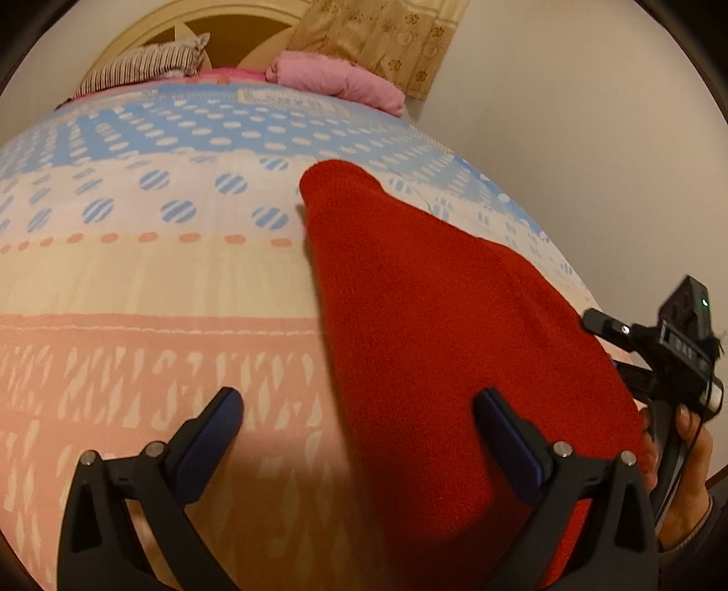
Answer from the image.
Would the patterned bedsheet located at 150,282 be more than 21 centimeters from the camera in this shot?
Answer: Nope
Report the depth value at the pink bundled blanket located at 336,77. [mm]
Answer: 762 millimeters
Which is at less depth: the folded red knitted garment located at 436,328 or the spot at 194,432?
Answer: The spot at 194,432
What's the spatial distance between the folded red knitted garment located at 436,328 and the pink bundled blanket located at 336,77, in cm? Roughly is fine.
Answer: 109 centimeters
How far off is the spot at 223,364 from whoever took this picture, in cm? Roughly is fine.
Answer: 12 centimeters
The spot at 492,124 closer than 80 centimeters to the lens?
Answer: Nope
